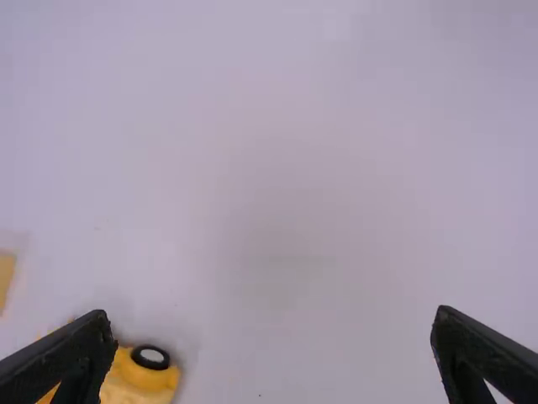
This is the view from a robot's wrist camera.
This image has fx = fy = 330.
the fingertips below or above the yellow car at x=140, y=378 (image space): above
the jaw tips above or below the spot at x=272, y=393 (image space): above
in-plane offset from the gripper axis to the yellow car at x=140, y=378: left by 8 centimeters, down by 12 centimeters
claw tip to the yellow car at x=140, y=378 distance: 16 centimeters
